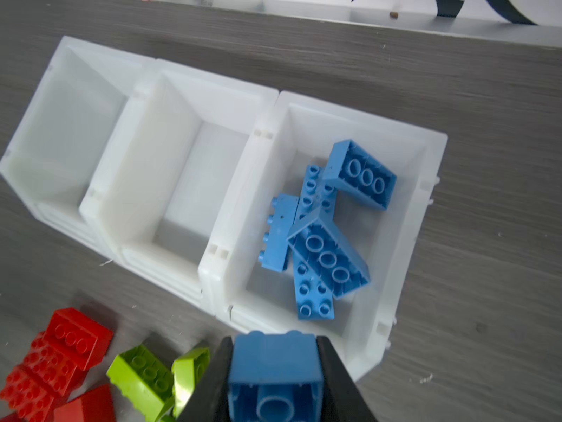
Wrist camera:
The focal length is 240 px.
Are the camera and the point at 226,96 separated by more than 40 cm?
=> no
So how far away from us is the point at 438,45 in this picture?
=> roughly 25.6 cm
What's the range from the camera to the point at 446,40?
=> roughly 25.5 cm
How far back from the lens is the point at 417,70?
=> roughly 25.5 cm
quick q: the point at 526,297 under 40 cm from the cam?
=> yes
